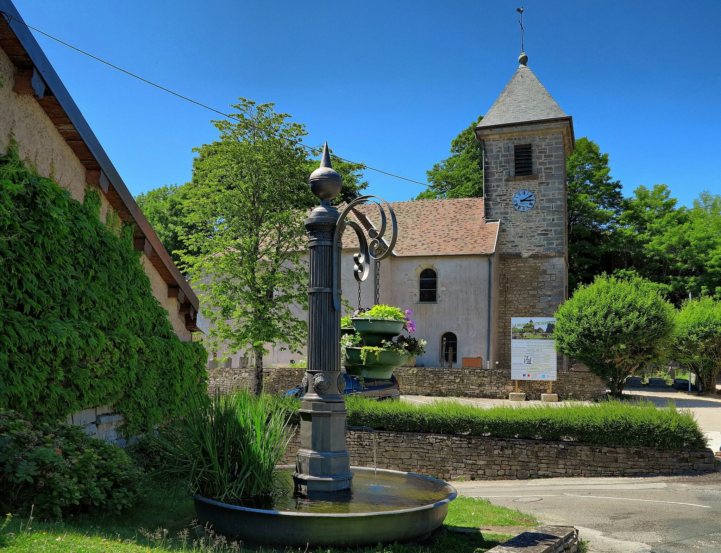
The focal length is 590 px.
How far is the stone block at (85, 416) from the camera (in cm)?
775.0
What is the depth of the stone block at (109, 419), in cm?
828.1
